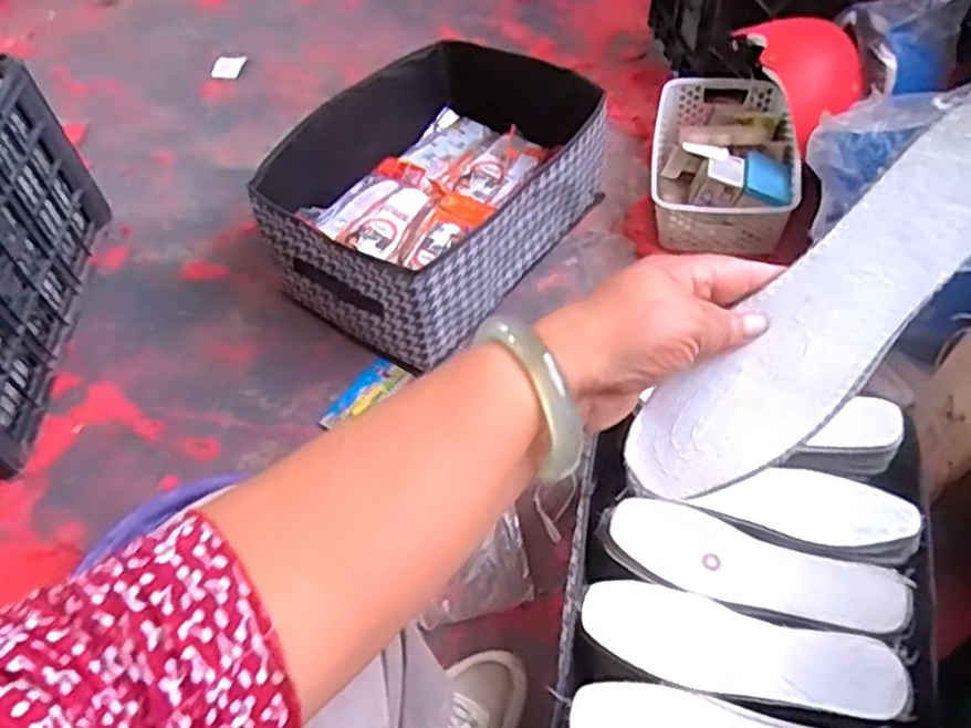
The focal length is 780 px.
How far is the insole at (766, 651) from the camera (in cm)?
59.3
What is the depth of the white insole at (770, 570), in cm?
63.0
